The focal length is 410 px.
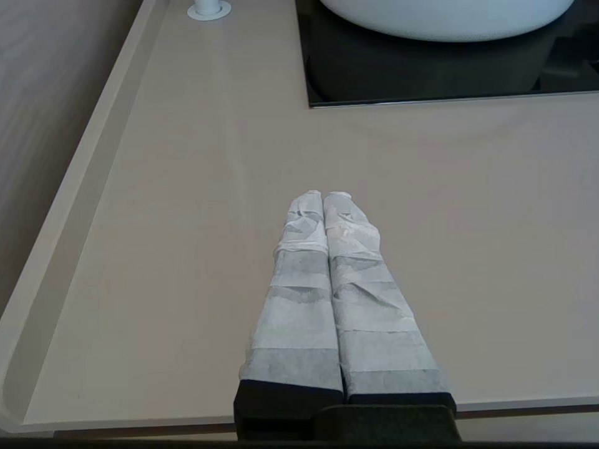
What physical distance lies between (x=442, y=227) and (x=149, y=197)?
0.224 m

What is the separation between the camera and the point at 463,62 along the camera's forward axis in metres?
0.421

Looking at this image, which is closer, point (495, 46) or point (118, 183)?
point (118, 183)

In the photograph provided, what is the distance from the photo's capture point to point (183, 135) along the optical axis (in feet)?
1.197

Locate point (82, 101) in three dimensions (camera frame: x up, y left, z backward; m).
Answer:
(0.124, 0.218, -0.401)

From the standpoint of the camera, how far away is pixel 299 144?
35.2cm

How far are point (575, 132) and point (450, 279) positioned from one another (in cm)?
19.8

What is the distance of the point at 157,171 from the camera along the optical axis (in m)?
0.336

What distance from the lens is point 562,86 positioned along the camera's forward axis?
39.0 cm

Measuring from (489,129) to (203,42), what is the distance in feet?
1.072

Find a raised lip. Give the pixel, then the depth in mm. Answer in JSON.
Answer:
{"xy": [70, 206], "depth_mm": 283}

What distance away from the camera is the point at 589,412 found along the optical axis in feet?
0.720

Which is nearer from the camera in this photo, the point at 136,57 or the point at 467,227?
the point at 467,227

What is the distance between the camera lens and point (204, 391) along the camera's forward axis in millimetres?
224

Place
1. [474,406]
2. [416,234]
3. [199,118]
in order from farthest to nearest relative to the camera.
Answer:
[199,118] → [416,234] → [474,406]

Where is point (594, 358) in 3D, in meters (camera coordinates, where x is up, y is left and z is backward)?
(-0.077, -0.168, -0.233)

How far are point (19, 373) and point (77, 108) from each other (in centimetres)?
27.2

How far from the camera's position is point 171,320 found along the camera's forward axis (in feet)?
0.825
